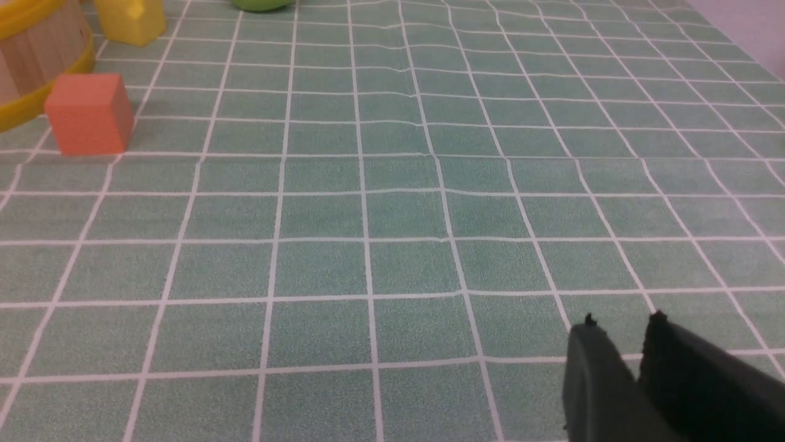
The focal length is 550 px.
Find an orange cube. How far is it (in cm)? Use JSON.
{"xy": [88, 103], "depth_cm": 31.9}
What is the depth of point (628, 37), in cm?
53.0
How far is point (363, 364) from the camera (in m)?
0.244
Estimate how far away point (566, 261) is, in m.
0.300
